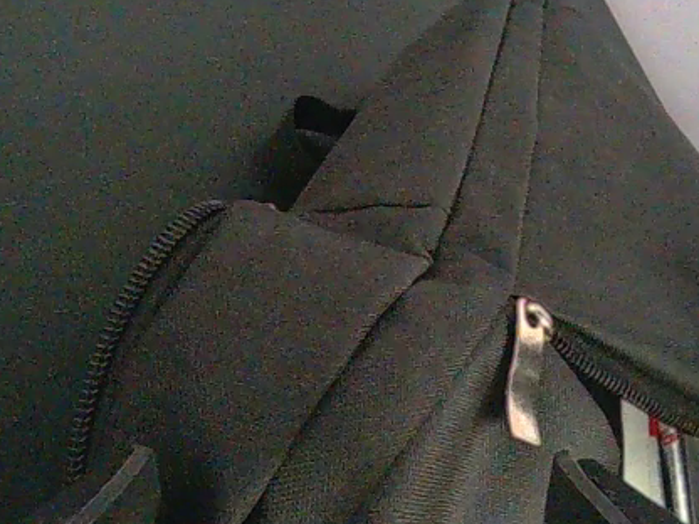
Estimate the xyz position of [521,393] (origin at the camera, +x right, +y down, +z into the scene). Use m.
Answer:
(0.035, 0.027, 0.134)

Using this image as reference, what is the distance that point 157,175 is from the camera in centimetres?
28.4

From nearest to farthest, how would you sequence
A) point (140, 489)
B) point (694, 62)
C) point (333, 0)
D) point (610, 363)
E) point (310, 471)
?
point (140, 489) < point (310, 471) < point (610, 363) < point (333, 0) < point (694, 62)

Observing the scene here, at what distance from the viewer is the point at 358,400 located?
0.118 metres

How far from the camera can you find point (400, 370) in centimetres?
12.3

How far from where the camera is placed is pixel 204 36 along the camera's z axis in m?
0.327

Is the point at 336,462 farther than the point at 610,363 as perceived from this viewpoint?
No

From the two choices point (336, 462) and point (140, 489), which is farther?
point (336, 462)

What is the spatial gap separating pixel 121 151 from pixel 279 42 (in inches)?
4.77

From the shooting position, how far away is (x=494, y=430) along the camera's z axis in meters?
0.131

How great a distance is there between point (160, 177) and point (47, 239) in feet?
0.187

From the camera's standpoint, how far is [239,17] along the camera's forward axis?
34.5 cm

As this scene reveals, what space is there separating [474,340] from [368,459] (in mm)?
34

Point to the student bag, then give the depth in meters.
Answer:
[399, 412], 0.118 meters

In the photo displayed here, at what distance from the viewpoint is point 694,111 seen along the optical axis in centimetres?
68.1

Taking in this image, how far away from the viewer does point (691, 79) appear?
673 mm

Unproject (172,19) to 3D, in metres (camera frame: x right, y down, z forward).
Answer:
(-0.086, -0.117, 0.318)
